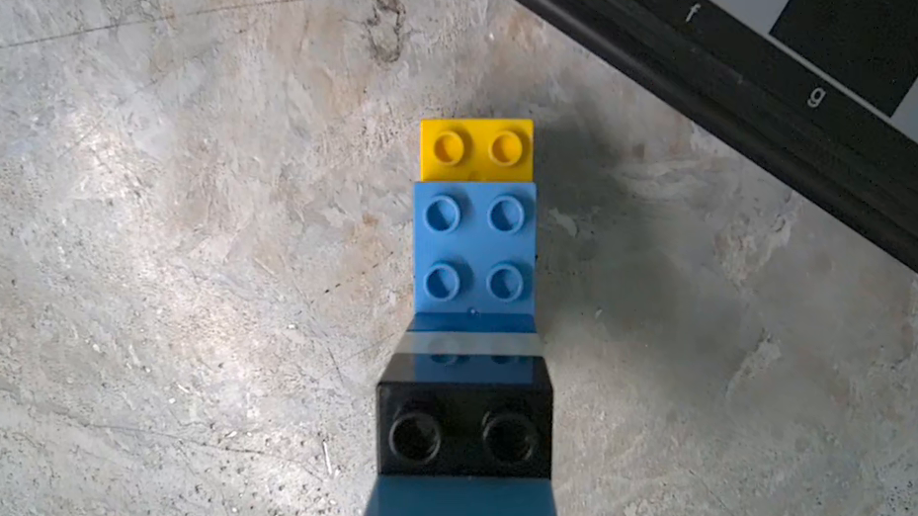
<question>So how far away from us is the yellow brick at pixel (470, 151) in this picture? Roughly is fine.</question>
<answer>Roughly 17 centimetres.</answer>
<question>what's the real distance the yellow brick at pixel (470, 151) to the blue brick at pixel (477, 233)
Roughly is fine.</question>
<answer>2 centimetres or so.</answer>
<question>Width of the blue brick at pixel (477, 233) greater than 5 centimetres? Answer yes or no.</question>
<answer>No.</answer>
